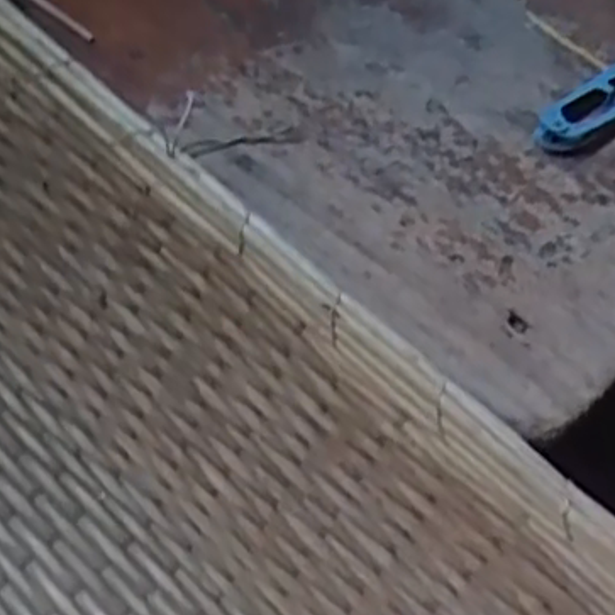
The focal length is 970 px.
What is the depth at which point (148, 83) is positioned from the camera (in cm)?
37.9

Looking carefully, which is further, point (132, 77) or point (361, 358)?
point (132, 77)

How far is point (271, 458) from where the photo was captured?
366 mm

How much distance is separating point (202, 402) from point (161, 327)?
0.109 ft

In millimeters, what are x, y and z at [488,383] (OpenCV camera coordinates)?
(54, 23, 303)

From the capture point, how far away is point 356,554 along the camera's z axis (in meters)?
0.355

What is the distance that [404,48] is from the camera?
0.399 m

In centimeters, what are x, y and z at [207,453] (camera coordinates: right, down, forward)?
(-4.0, 5.8, 39.0)

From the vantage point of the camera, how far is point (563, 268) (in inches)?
13.21

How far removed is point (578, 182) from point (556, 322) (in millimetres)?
67

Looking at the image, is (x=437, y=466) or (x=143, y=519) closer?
(x=437, y=466)

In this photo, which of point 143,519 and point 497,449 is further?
point 143,519

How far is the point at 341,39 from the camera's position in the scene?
0.399 metres

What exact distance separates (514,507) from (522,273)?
0.081 m

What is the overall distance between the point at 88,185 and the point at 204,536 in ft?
0.506

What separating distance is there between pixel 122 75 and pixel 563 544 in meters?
0.230

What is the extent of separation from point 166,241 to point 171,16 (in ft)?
0.374

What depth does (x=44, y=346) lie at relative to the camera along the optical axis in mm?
430

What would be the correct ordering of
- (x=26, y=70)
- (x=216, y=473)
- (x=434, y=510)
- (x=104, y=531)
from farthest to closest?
(x=104, y=531) → (x=216, y=473) → (x=26, y=70) → (x=434, y=510)

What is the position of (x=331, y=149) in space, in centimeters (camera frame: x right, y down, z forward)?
(0.9, -5.8, 36.0)

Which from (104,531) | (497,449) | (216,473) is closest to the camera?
(497,449)

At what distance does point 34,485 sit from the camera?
1.436ft

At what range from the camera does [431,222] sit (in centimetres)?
34.0
